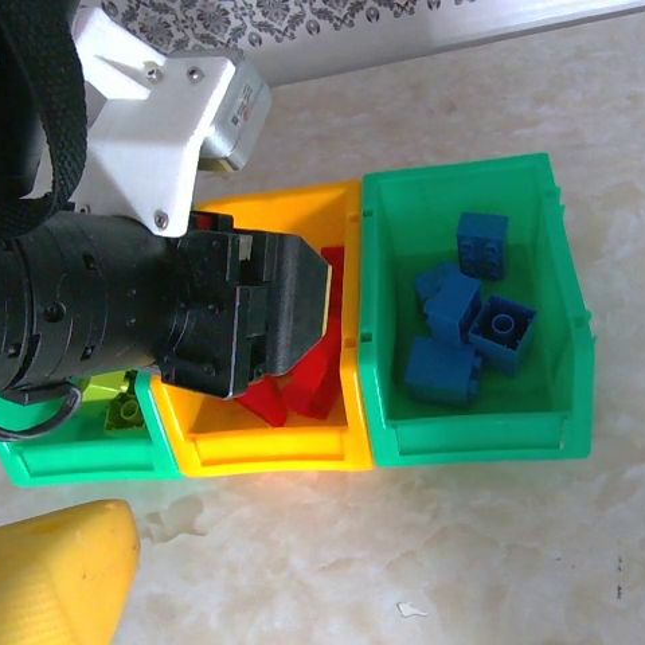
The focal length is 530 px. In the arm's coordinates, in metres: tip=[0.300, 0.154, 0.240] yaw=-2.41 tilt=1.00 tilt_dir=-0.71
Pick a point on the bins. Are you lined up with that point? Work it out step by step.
Bins: at (475, 438)
Spot straight below the gripper: (481, 600)
Offset right in the image ~ 0.006 m
Offset up in the image ~ 0.078 m
Image right, in the arm's axes = (cos(yaw), sin(yaw)) = (cos(-2.41), sin(-2.41)) = (-0.744, -0.668)
Image up, in the arm's axes = (-sin(yaw), cos(yaw)) = (0.668, -0.744)
Move = offset right * image right + offset up * image up = 0.006 * (-0.744, -0.668) + 0.078 * (0.668, -0.744) = (0.048, -0.062) m
New position = tip + move = (0.300, 0.154) + (0.048, -0.062) = (0.348, 0.092) m
Distance to move = sqrt(0.048**2 + (-0.062)**2) = 0.078 m
Lined up (within 0.02 m)? 0.078 >= 0.02, so no
